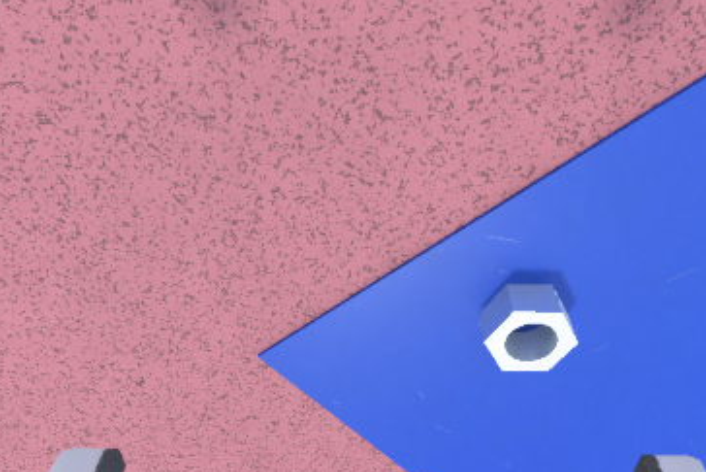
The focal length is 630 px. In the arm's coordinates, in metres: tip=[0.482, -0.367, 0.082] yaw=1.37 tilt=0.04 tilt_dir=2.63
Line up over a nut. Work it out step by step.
Nut: pixel (532, 342)
Going straight down, the gripper lands at: (379, 173)
Gap right in the image: about 0.052 m
Gap up in the image: about -0.059 m
Image right, in the arm's axes = (cos(yaw), sin(yaw)) = (cos(1.37), sin(1.37)) = (0.199, 0.980)
Image up, in the arm's axes = (-sin(yaw), cos(yaw)) = (-0.980, 0.199)
Move = gap right * image right + gap up * image up = 0.052 * (0.199, 0.980) + (-0.059) * (-0.980, 0.199) = (0.068, 0.039) m
Goal = tip + move = (0.482, -0.367) + (0.068, 0.039) = (0.550, -0.328) m
Length of the move = sqrt(0.068^2 + 0.039^2) = 0.078 m
Lined up before moving (within 0.02 m)? 0.078 >= 0.02, so no
